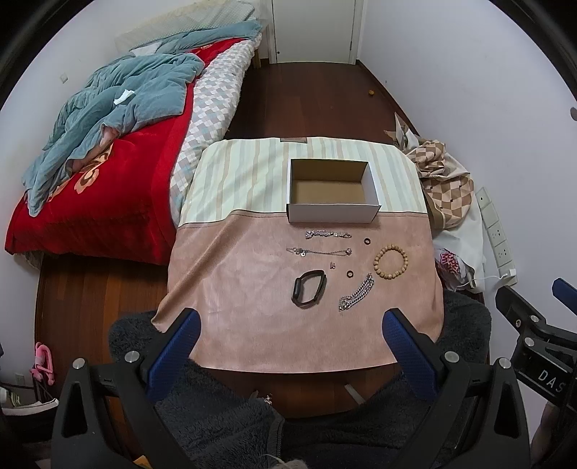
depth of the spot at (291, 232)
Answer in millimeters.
About 457 mm
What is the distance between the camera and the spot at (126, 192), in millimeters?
About 461 mm
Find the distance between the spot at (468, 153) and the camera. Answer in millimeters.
About 733 mm
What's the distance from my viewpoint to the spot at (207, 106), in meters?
About 0.646 m
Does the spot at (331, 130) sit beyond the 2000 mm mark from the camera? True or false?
False
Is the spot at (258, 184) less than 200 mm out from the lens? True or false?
False
